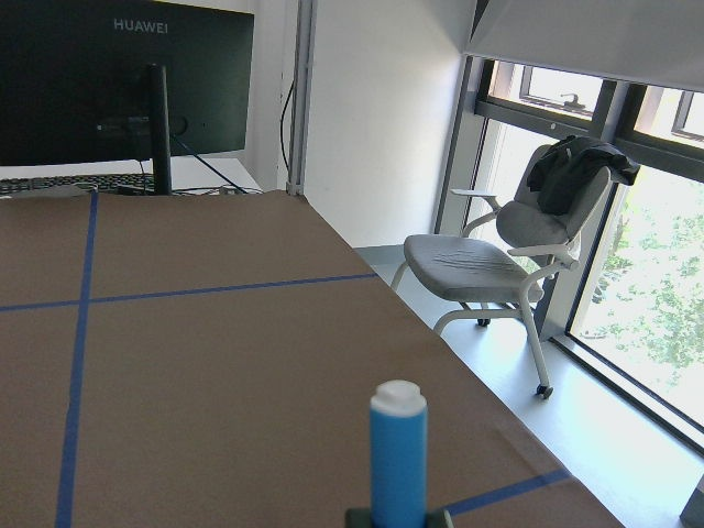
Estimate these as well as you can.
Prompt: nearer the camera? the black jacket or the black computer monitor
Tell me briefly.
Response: Going with the black computer monitor.

